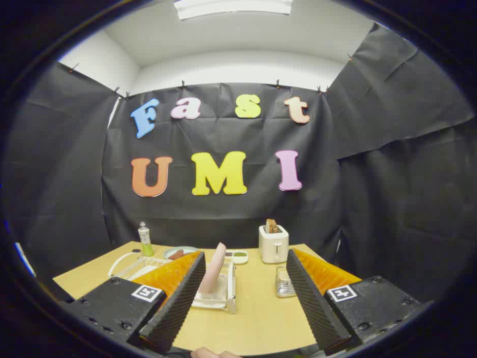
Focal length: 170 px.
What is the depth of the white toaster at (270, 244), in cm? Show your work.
Physical span: about 13.2 cm
Edges: (258, 244), (288, 244)
Apparent span = 288 - 258 = 30 px
Depth = focal length * physical span / apparent span = 170 * 13.2 / 30 = 74.8 cm
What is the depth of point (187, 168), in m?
0.979
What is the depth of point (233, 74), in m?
1.081
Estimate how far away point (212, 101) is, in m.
1.014
